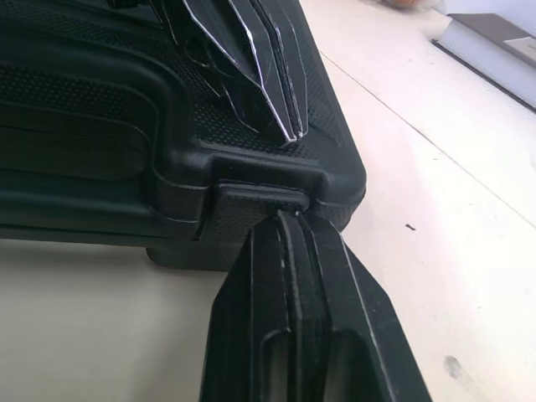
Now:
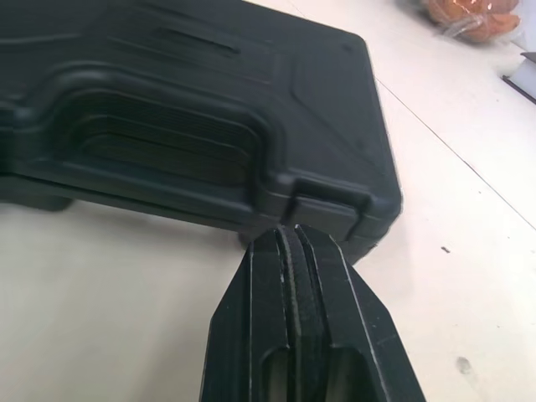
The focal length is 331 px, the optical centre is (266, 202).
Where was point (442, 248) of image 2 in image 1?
[406, 226]
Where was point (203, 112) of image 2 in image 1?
[55, 70]
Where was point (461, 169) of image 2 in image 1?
[409, 135]
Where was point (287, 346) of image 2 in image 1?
on the gripper
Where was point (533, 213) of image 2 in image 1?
[485, 174]
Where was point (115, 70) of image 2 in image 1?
out of view
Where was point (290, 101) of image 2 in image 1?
hidden
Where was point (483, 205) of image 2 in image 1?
[438, 171]
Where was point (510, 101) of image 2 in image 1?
[442, 64]
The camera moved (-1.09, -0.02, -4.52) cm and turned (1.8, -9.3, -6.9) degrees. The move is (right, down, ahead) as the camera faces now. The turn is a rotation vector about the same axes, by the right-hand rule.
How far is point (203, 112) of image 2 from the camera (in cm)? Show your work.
In image 1: (55, 70)
Lens distortion: small
Corrected for the turn = (55, 70) rotated by (-1.8, 9.3, 6.9) degrees = (141, 73)
Shift in x = 141 - 203 = -62 px
Pixels from centre = 141 - 266 = -125 px
Depth = (focal length · move right - pixels from centre · move ahead) / shift = (331 · (-1.09) - (-125) · (-4.52)) / (-62) = (-360.79 - 565) / (-62) = -925.79 / (-62) = 14.9 cm
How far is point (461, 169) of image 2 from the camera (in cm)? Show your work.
In image 1: (409, 135)
Lens distortion: small
Corrected for the turn = (409, 135) rotated by (-1.8, 9.3, 6.9) degrees = (484, 163)
Shift in x = 484 - 461 = 23 px
Pixels from centre = 484 - 266 = 218 px
Depth = (focal length · move right - pixels from centre · move ahead) / shift = (331 · (-1.09) - 218 · (-4.52)) / 23 = (-360.79 - (-985.36)) / 23 = 624.57 / 23 = 27.2 cm
